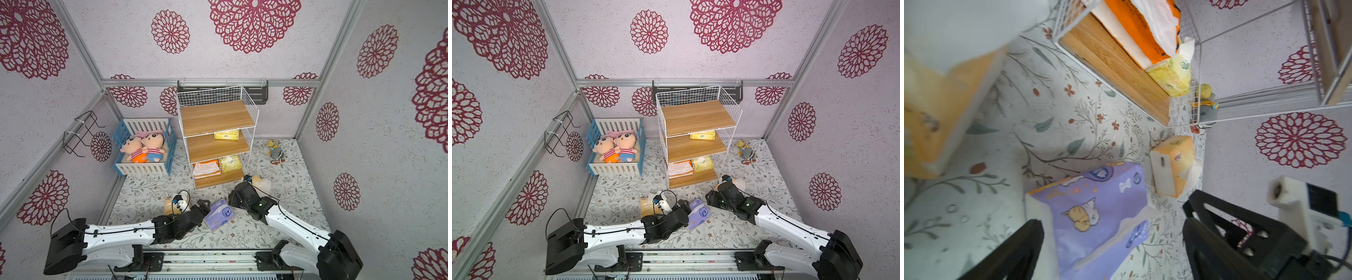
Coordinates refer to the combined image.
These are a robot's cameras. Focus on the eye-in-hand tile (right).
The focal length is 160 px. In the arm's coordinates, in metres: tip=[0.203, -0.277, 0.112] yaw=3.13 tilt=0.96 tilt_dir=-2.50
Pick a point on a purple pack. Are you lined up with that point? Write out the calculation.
Purple pack: pixel (1097, 206)
Where the gripper would land if lowered vertically: (1069, 206)
Error right in the image ≈ 0.031 m
Error up in the image ≈ -0.009 m
Image right, in the arm's axes = (cos(yaw), sin(yaw)) = (cos(3.13), sin(3.13)) = (-1.000, 0.012)
Image up, in the arm's axes = (-sin(yaw), cos(yaw)) = (-0.012, -1.000)
Move = error right × image right + error up × image up = 0.031 × (-1.000, 0.012) + (-0.009) × (-0.012, -1.000) = (-0.031, 0.009) m
Goal = tip + move = (0.203, -0.277) + (-0.031, 0.009) = (0.172, -0.268) m
Length of the move = √((-0.031)² + 0.009²) = 0.032 m
Lined up (within 0.02 m)? 0.032 ≥ 0.02, so no
